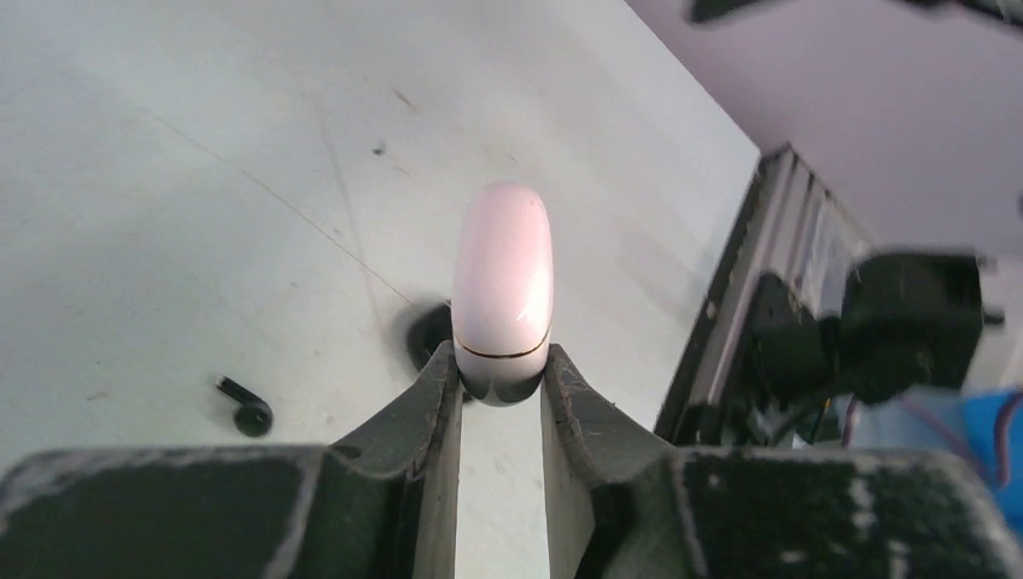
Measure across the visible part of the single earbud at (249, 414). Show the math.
Physical span: about 3.0 cm
Opposite edges: (218, 383), (267, 432)
Span in pixels = sqrt((267 - 218)^2 + (432 - 383)^2) = 69 px
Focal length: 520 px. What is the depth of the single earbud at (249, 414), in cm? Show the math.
Depth = focal length * physical span / span in pixels = 520 * 3.0 / 69 = 22.6 cm
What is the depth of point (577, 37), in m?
0.465
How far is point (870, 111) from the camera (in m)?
0.544
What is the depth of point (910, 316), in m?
0.302
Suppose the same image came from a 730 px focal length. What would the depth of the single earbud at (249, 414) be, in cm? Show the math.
Depth = focal length * physical span / span in pixels = 730 * 3.0 / 69 = 31.7 cm
